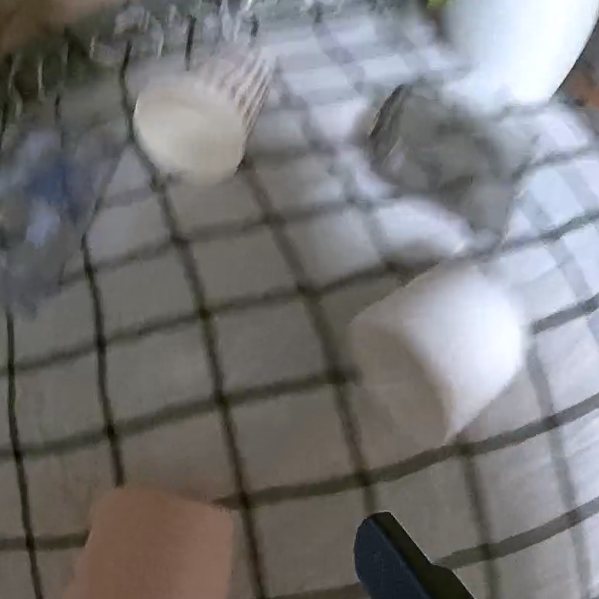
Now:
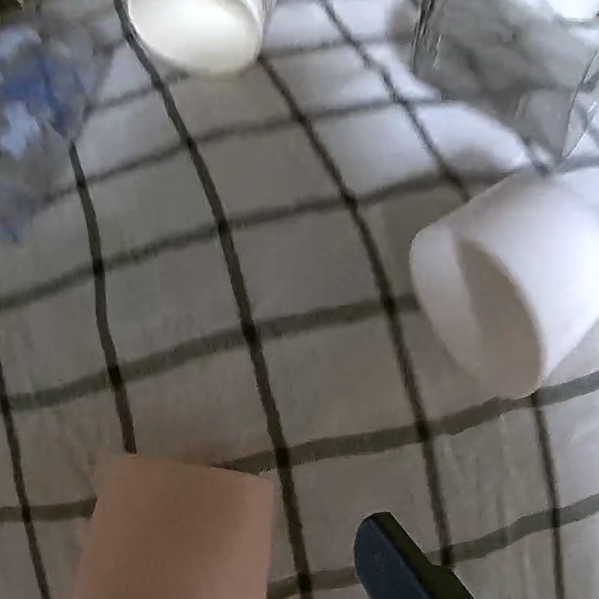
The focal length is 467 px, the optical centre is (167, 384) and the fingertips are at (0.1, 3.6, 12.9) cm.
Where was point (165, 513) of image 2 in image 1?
[145, 532]
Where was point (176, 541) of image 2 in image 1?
[153, 553]
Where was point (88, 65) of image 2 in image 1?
[99, 165]
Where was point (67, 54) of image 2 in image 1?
[82, 155]
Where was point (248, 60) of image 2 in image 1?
[232, 168]
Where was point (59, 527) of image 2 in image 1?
[57, 556]
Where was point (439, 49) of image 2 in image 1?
[395, 152]
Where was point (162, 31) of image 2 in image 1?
[162, 142]
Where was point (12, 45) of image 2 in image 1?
[37, 147]
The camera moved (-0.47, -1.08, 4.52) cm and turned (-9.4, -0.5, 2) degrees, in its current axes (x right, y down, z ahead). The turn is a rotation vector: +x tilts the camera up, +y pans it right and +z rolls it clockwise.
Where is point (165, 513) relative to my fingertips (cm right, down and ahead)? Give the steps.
Match in image 1: (145, 532)
Lens distortion: small
With the camera's turn undone = (145, 532) rotated by (9.4, 0.5, -2) degrees = (154, 452)
Shift in y = 452 - 513 = -61 px
Pixels from centre = 452 - 384 = 68 px
Depth = (focal length × move down - pixels from centre × move ahead) / shift = (467 × (-1.08) - 68 × 4.52) / (-61) = (-504.36 - 307.36) / (-61) = -811.72 / (-61) = 13.3 cm
Right of the camera = (x - centre x) × depth / focal length = (165 - 167) × 13.3 / 467 = -0.1 cm
Down from the camera = (y - centre y) × depth / focal length = (513 - 384) × 13.3 / 467 = 3.7 cm
From the fingertips = (right, down, depth) - fingertips = (-0.1, 3.7, 13.3) - (0.1, 3.6, 12.9) = (-0.2, 0.1, 0.4) cm
Would the fingertips close on that exact spot? yes
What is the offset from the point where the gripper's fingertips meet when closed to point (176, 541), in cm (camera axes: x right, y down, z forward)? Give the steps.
Match in image 1: (153, 553)
Lens distortion: small
With the camera's turn undone = (153, 553) rotated by (9.4, 0.5, -2) degrees = (162, 471)
Shift in y = 471 - 541 = -70 px
Pixels from centre = 471 - 384 = 87 px
Depth = (focal length × move down - pixels from centre × move ahead) / shift = (467 × (-1.08) - 87 × 4.52) / (-70) = (-504.36 - 393.24) / (-70) = -897.6 / (-70) = 12.8 cm
Right of the camera ≈ 0.3 cm
Down from the camera ≈ 4.5 cm
From the fingertips = (right, down, depth) - fingertips = (0.3, 4.5, 12.8) - (0.1, 3.6, 12.9) = (0.2, 0.9, -0.1) cm
Would the fingertips close on that exact spot? yes
